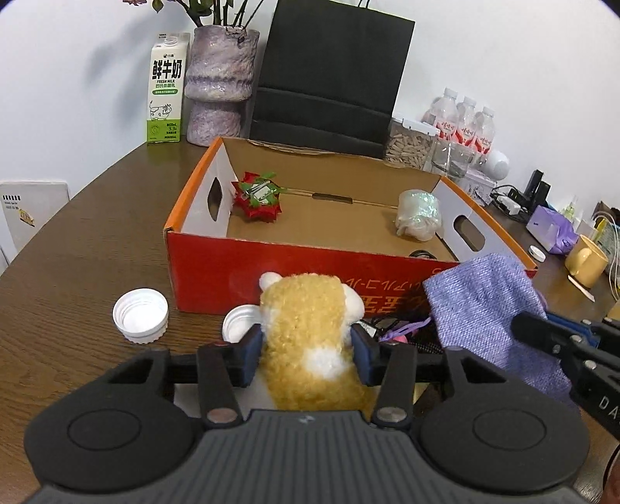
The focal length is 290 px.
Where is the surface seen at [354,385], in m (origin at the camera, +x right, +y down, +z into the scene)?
(0.021, 0.057, 0.120)

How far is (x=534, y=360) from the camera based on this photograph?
13.9cm

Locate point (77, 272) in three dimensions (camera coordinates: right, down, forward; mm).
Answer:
(-213, 12, 205)

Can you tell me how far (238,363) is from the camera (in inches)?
3.73

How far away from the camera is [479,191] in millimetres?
567

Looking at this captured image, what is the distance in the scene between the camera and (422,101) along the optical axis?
57.3 cm

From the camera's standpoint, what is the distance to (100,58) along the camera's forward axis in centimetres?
43.8

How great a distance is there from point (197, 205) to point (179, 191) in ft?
0.570

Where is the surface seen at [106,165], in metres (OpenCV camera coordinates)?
(-0.544, -0.253, 0.615)

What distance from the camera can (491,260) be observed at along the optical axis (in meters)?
0.175

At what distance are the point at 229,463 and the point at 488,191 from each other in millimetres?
708

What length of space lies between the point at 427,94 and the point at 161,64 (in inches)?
22.95

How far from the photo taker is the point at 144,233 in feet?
0.884

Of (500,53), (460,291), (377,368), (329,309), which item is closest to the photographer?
(377,368)

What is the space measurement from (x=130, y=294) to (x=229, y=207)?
0.511 ft

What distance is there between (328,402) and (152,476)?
91 mm

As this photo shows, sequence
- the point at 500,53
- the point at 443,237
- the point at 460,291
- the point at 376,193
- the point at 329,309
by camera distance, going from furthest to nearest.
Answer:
the point at 500,53, the point at 376,193, the point at 443,237, the point at 460,291, the point at 329,309

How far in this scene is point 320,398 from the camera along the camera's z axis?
116 mm

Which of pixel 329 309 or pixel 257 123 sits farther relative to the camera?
pixel 257 123

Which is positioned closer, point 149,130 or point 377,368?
point 377,368

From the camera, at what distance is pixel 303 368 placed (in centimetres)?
12.3

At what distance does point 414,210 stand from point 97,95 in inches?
30.24

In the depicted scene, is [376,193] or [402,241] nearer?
[402,241]
